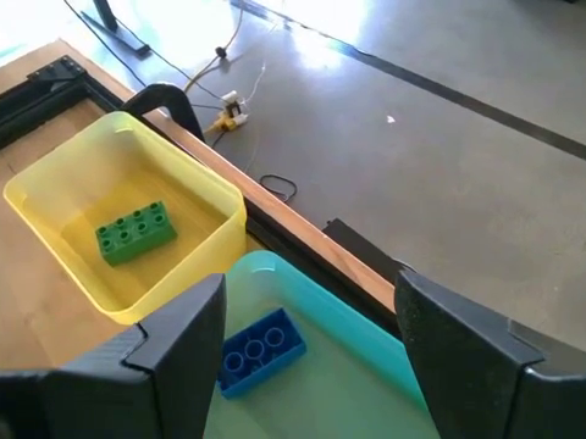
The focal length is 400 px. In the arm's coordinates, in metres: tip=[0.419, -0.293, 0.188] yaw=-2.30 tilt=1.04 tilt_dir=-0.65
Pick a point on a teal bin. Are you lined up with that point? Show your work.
Teal bin: pixel (344, 394)
Where the gripper would land if lowered straight down: (332, 430)
Gap right in the image ≈ 0.011 m
Gap up in the image ≈ 0.022 m
Image right, in the arm's axes = (cos(yaw), sin(yaw)) = (cos(-2.30), sin(-2.30)) = (-0.666, -0.746)
Image up, in the arm's axes = (-sin(yaw), cos(yaw)) = (0.746, -0.666)
Move = gap right × image right + gap up × image up = 0.011 × (-0.666, -0.746) + 0.022 × (0.746, -0.666) = (0.009, -0.023) m
New position = tip + move = (0.419, -0.293) + (0.009, -0.023) = (0.428, -0.316) m
Length of the move = √(0.009² + (-0.023)²) = 0.025 m
Lined up (within 0.02 m)? 0.025 ≥ 0.02, so no
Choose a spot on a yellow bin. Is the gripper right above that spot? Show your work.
Yellow bin: pixel (116, 170)
Where the gripper would land if lowered straight down: (332, 430)
Gap right in the image ≈ -0.200 m
Gap up in the image ≈ 0.239 m
Image right, in the arm's axes = (cos(yaw), sin(yaw)) = (cos(-2.30), sin(-2.30)) = (-0.666, -0.746)
Image up, in the arm's axes = (-sin(yaw), cos(yaw)) = (0.746, -0.666)
Move = gap right × image right + gap up × image up = -0.200 × (-0.666, -0.746) + 0.239 × (0.746, -0.666) = (0.311, -0.010) m
New position = tip + move = (0.419, -0.293) + (0.311, -0.010) = (0.730, -0.303) m
Length of the move = √(0.311² + (-0.010)²) = 0.311 m
Lined up (within 0.02 m)? 0.311 ≥ 0.02, so no
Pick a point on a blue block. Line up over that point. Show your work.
Blue block: pixel (265, 346)
Where the gripper would land if lowered straight down: (332, 430)
Gap right in the image ≈ -0.041 m
Gap up in the image ≈ 0.049 m
Image right, in the arm's axes = (cos(yaw), sin(yaw)) = (cos(-2.30), sin(-2.30)) = (-0.666, -0.746)
Image up, in the arm's axes = (-sin(yaw), cos(yaw)) = (0.746, -0.666)
Move = gap right × image right + gap up × image up = -0.041 × (-0.666, -0.746) + 0.049 × (0.746, -0.666) = (0.064, -0.002) m
New position = tip + move = (0.419, -0.293) + (0.064, -0.002) = (0.483, -0.295) m
Length of the move = √(0.064² + (-0.002)²) = 0.064 m
Lined up before moving (within 0.02 m)? 0.064 ≥ 0.02, so no
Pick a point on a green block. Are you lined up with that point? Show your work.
Green block: pixel (141, 231)
Where the gripper would land if lowered straight down: (332, 430)
Gap right in the image ≈ -0.151 m
Gap up in the image ≈ 0.153 m
Image right, in the arm's axes = (cos(yaw), sin(yaw)) = (cos(-2.30), sin(-2.30)) = (-0.666, -0.746)
Image up, in the arm's axes = (-sin(yaw), cos(yaw)) = (0.746, -0.666)
Move = gap right × image right + gap up × image up = -0.151 × (-0.666, -0.746) + 0.153 × (0.746, -0.666) = (0.215, 0.011) m
New position = tip + move = (0.419, -0.293) + (0.215, 0.011) = (0.634, -0.282) m
Length of the move = √(0.215² + 0.011²) = 0.215 m
Lined up (within 0.02 m)? 0.215 ≥ 0.02, so no
